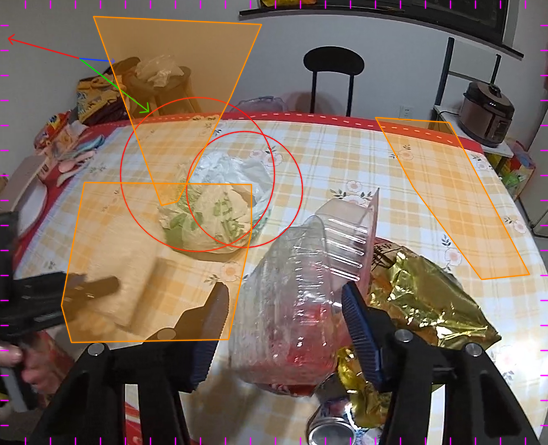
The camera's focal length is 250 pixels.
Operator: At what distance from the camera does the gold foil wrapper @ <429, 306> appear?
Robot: 15.5 cm from the camera.
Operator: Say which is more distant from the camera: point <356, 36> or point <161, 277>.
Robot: Point <356, 36> is the farther one.
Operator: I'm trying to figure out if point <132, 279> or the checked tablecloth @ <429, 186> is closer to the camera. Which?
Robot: Should be point <132, 279>.
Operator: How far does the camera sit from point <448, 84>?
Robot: Close to 98.6 cm.
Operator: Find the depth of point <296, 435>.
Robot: That's 20.2 cm.
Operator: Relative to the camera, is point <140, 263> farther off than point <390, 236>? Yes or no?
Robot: no
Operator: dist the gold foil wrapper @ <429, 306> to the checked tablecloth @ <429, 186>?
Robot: Around 29.9 cm.
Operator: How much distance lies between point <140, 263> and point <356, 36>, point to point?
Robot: It's about 127.5 cm.
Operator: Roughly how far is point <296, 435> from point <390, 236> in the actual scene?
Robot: They're about 29.0 cm apart.
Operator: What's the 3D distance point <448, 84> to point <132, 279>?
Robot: About 156.9 cm apart.
